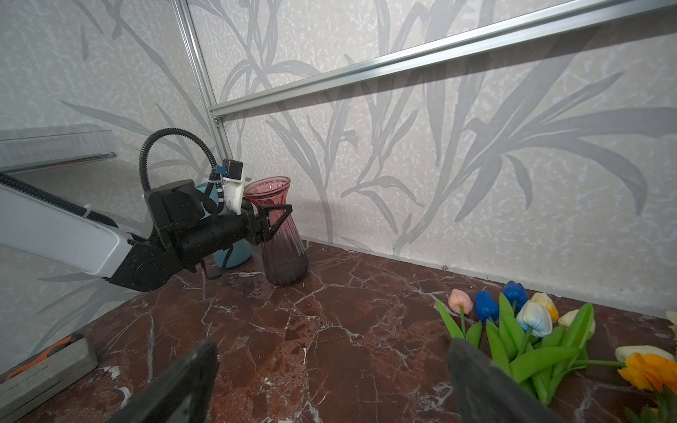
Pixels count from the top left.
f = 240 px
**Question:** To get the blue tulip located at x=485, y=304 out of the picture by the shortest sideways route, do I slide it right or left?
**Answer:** Right

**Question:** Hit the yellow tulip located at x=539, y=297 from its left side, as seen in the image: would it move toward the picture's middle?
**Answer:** No

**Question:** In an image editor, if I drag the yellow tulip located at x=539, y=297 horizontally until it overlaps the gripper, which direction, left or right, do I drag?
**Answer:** Left

